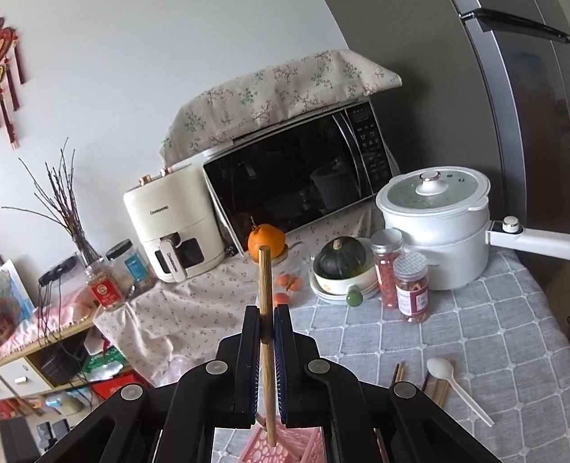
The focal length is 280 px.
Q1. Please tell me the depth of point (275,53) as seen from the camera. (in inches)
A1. 32.2 in

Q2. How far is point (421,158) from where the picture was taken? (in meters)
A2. 0.790 m

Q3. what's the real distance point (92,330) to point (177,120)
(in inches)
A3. 33.7 in

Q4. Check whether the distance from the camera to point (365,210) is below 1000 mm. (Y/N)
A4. Y

